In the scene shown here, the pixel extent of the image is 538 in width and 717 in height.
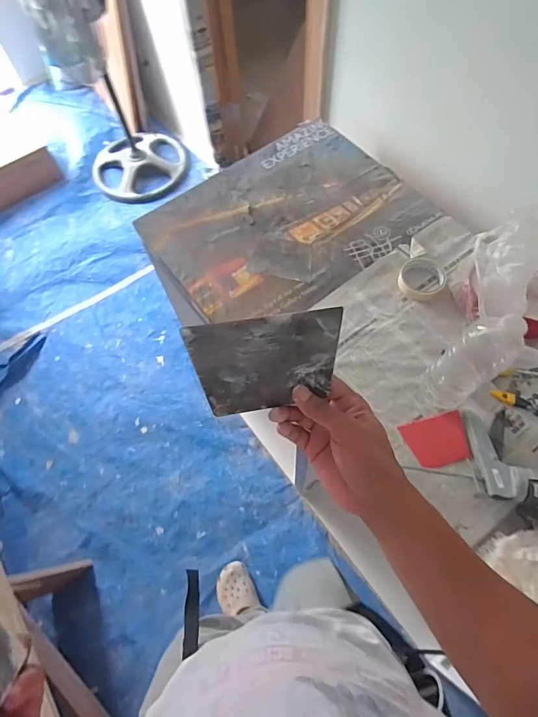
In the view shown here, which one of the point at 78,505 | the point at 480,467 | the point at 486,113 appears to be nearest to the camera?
the point at 480,467

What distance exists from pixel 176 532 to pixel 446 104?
1462 mm

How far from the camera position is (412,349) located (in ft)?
2.508

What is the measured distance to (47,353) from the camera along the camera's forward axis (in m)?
1.685

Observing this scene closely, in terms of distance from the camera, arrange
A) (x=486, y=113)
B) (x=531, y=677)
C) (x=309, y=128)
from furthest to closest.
1. (x=309, y=128)
2. (x=486, y=113)
3. (x=531, y=677)

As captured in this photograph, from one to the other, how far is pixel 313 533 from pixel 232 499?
11.76 inches

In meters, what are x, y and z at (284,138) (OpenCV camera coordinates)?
(0.040, -0.557, 1.031)

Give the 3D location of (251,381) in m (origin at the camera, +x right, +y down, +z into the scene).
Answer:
(-0.017, 0.022, 0.389)

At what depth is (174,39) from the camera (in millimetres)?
1749

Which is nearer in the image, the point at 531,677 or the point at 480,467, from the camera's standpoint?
the point at 531,677

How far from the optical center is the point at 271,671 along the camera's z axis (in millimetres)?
349

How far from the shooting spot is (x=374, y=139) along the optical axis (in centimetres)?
113.2

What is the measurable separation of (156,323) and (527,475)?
1442 mm

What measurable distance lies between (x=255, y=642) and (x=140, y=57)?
256.7cm

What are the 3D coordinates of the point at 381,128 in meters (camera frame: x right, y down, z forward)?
(0.304, -0.622, 1.103)

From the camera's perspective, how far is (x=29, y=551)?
1418 millimetres

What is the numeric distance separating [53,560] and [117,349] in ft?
2.595

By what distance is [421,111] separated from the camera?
101.9 cm

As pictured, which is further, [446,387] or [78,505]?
[78,505]

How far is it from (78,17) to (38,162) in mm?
733

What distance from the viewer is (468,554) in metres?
0.360

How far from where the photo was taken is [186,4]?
1.510 m

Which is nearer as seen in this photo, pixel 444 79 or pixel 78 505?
pixel 444 79
